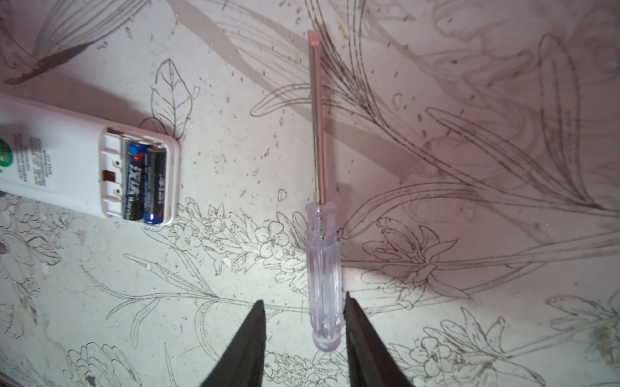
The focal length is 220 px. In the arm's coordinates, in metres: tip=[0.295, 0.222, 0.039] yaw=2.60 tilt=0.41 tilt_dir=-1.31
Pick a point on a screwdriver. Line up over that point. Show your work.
Screwdriver: pixel (323, 268)
Where the gripper would land: (315, 280)
Error right in the image ≈ 0.003 m
Error up in the image ≈ 0.008 m
Image right, in the arm's axes = (cos(yaw), sin(yaw)) = (cos(2.60), sin(2.60)) = (-0.857, 0.516)
Image up, in the arm's axes = (-sin(yaw), cos(yaw)) = (-0.516, -0.857)
Move = error right * image right + error up * image up = 0.003 * (-0.857, 0.516) + 0.008 * (-0.516, -0.857) = (-0.007, -0.005) m
Goal = tip + move = (0.295, 0.222) + (-0.007, -0.005) = (0.288, 0.217) m
Distance to move = sqrt((-0.007)^2 + (-0.005)^2) = 0.009 m
Lined up already (within 0.02 m)? 0.009 < 0.02, so yes
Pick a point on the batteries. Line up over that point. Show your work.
Batteries: pixel (144, 182)
Where the gripper would land: (315, 280)
Error right in the image ≈ -0.098 m
Error up in the image ≈ 0.047 m
Image right, in the arm's axes = (cos(yaw), sin(yaw)) = (cos(2.60), sin(2.60)) = (-0.857, 0.516)
Image up, in the arm's axes = (-sin(yaw), cos(yaw)) = (-0.516, -0.857)
Move = error right * image right + error up * image up = -0.098 * (-0.857, 0.516) + 0.047 * (-0.516, -0.857) = (0.060, -0.091) m
Goal = tip + move = (0.295, 0.222) + (0.060, -0.091) = (0.355, 0.131) m
Distance to move = sqrt(0.060^2 + (-0.091)^2) = 0.109 m
Lined up already (within 0.02 m)? 0.109 >= 0.02, so no
